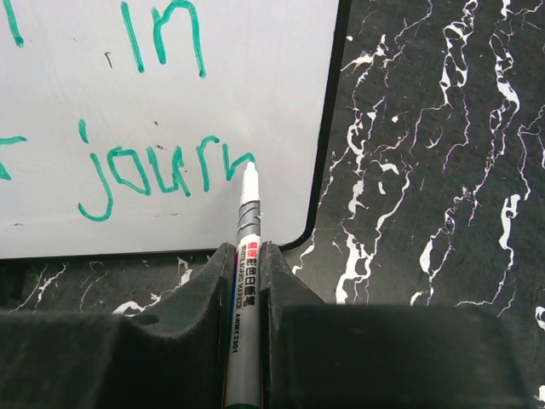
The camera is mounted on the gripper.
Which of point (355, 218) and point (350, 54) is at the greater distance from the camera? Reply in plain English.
Of the two, point (355, 218) and point (350, 54), the farther is point (350, 54).
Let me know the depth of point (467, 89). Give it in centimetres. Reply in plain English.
From where the picture was taken, point (467, 89) is about 34.4 centimetres away.
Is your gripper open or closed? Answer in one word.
Closed
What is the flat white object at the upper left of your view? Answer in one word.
Whiteboard
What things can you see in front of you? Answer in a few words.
A whiteboard, a marker and a black marbled surface.
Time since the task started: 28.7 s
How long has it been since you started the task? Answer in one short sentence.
It has been 28.7 seconds since I started the task.
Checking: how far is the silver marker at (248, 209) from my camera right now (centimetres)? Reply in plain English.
In camera coordinates, the silver marker at (248, 209) has a depth of 16.0 centimetres.
